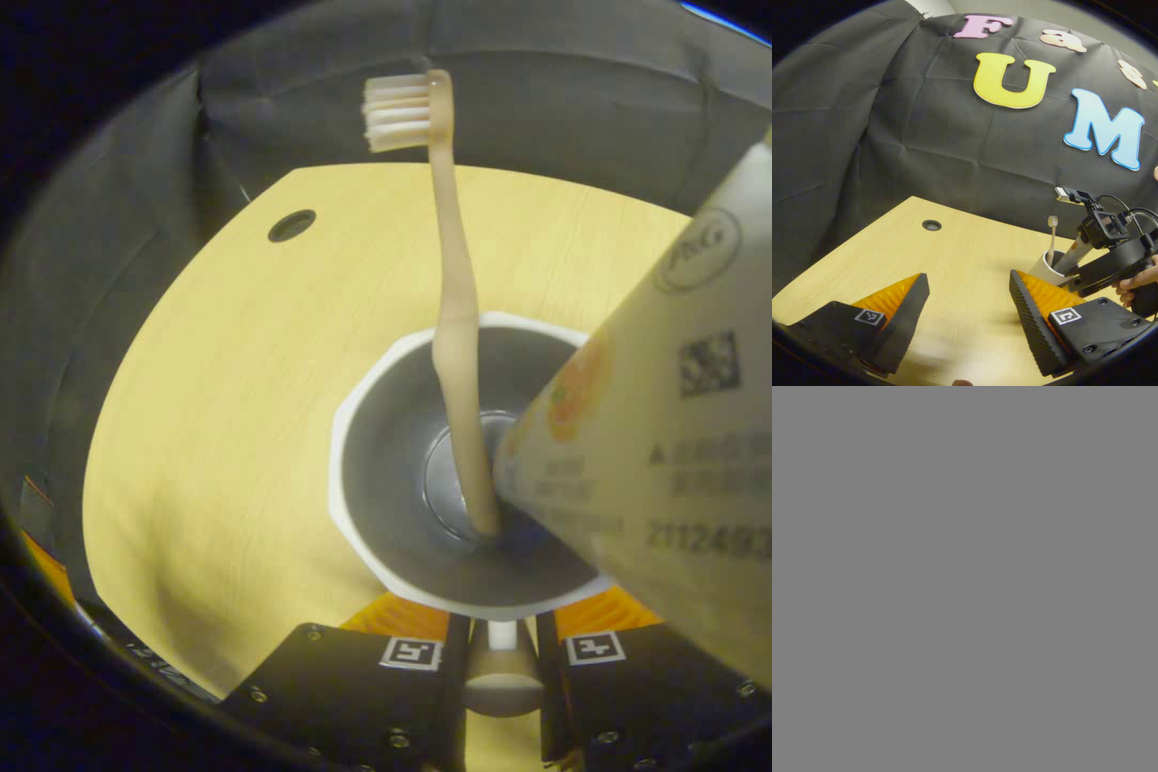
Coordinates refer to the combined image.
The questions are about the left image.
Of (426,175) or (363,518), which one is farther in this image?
(426,175)

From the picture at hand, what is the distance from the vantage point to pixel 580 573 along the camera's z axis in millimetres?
64

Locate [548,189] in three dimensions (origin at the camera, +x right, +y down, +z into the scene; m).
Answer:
(0.138, -0.223, 0.260)

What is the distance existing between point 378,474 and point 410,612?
0.051 metres

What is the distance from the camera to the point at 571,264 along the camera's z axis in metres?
0.215

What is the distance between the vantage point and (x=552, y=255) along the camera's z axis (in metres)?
0.223

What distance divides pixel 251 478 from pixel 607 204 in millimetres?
396

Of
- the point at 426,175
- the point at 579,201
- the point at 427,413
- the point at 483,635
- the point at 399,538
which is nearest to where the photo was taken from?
the point at 483,635

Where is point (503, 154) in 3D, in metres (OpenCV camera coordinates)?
(0.110, -0.322, 0.313)

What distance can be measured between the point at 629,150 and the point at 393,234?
0.895 feet

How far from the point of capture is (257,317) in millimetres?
278

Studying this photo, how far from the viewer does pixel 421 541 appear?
102 millimetres

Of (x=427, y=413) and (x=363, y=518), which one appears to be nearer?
(x=363, y=518)

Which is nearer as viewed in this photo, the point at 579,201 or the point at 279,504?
the point at 279,504

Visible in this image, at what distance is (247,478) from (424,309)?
0.593 feet

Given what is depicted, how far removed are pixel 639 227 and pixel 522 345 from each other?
26.1cm

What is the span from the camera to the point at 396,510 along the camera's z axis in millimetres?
106

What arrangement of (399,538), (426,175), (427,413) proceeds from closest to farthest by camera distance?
1. (399,538)
2. (427,413)
3. (426,175)

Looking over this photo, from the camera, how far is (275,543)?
7.80 inches

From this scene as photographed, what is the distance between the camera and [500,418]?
5.36 inches

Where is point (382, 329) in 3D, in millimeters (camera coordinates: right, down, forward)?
(-4, -44, 234)

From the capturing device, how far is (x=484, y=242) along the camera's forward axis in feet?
0.803

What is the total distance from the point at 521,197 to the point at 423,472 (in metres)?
0.290
